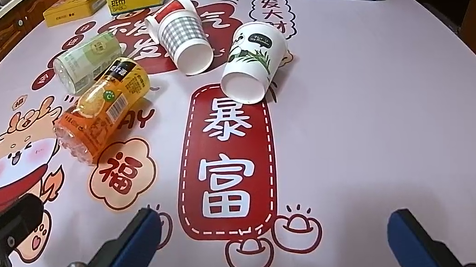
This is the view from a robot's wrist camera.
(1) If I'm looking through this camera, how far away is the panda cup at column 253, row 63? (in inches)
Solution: 11.9 inches
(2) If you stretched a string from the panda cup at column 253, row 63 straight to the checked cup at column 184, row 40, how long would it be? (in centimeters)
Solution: 11.1 centimeters
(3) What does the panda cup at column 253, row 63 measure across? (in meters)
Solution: 0.059 meters
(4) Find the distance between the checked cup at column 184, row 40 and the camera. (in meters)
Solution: 0.340 meters
